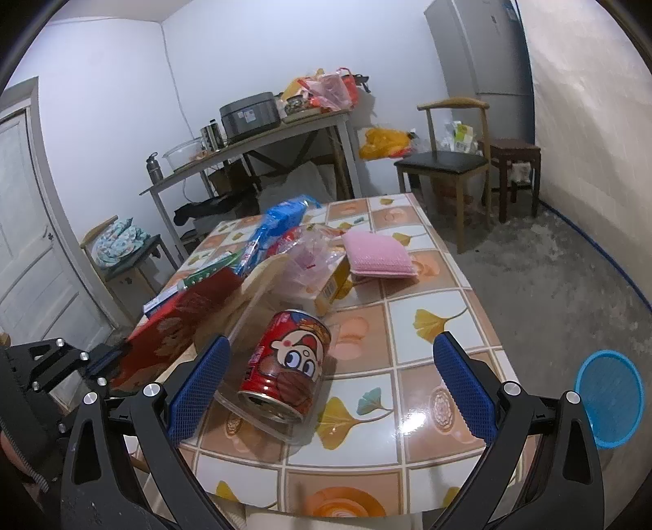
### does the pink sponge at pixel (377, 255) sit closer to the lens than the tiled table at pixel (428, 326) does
No

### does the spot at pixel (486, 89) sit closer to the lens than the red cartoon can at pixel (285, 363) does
No

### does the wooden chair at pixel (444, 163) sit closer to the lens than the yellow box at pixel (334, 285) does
No

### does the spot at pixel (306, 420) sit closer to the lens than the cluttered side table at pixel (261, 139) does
Yes

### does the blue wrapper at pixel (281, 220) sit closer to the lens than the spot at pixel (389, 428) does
No

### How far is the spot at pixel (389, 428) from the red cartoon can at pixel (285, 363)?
0.101 m

